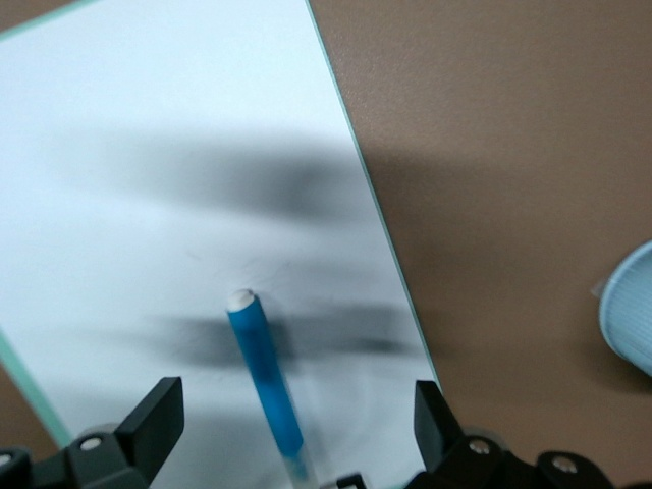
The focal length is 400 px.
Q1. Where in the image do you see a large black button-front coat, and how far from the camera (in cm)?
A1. I can't see the large black button-front coat here.

Q2. So how far away from us is the blue marker in this picture? No need to be exact. Answer in a sentence.
A2. The blue marker has a depth from the camera of 21 centimetres.

